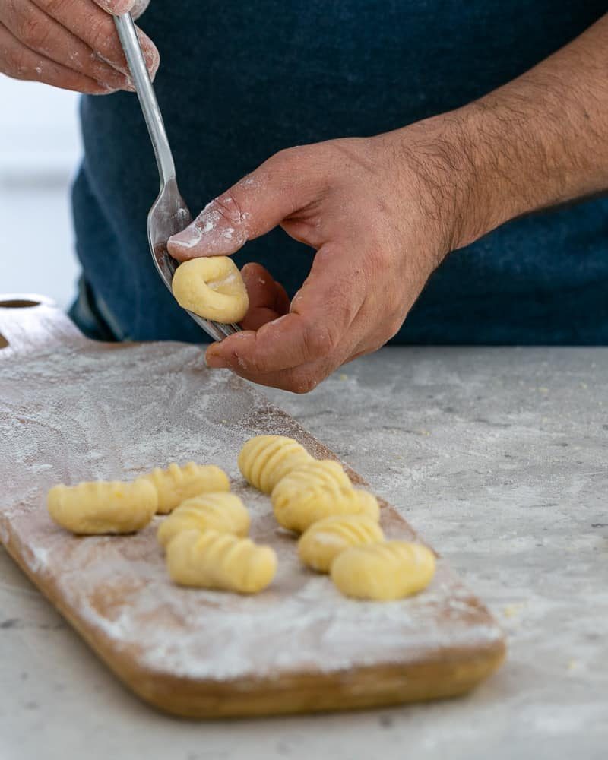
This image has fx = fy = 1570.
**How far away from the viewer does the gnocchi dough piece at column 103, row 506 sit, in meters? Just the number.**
0.516

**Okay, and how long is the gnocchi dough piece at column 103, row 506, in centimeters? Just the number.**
3.6

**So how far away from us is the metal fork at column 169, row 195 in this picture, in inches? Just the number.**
24.8

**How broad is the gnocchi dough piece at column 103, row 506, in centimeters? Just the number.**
1.7

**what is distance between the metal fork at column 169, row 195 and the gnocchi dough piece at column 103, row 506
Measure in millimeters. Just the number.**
162

